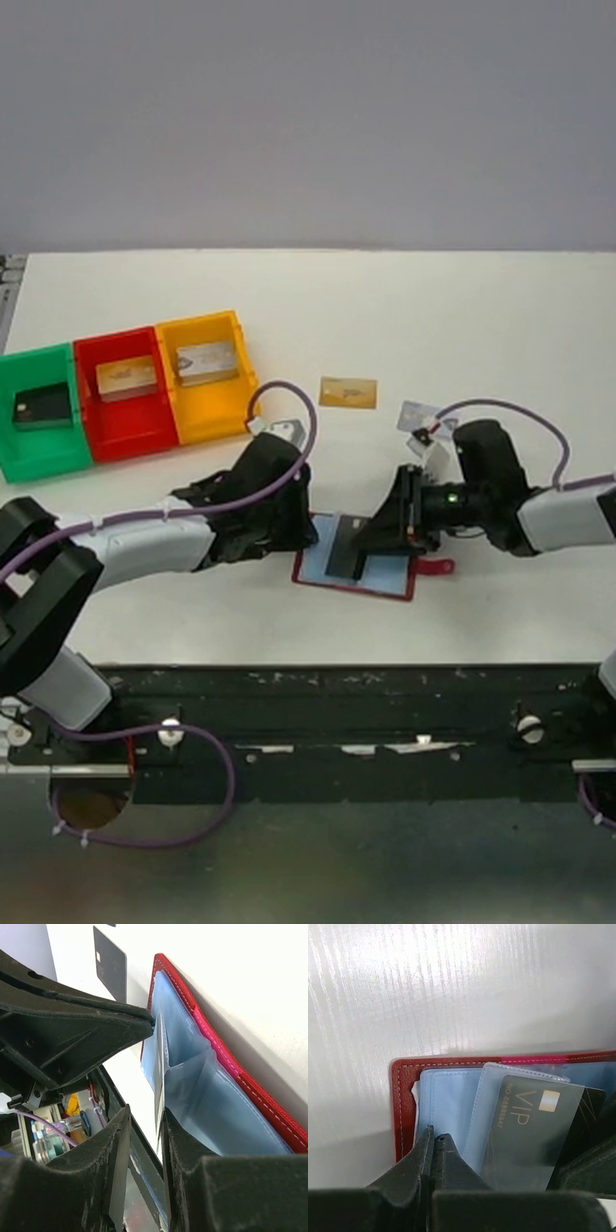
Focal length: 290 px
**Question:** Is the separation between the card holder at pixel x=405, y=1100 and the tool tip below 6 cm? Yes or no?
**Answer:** Yes.

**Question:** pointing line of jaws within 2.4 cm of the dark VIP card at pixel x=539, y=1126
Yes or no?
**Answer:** No.

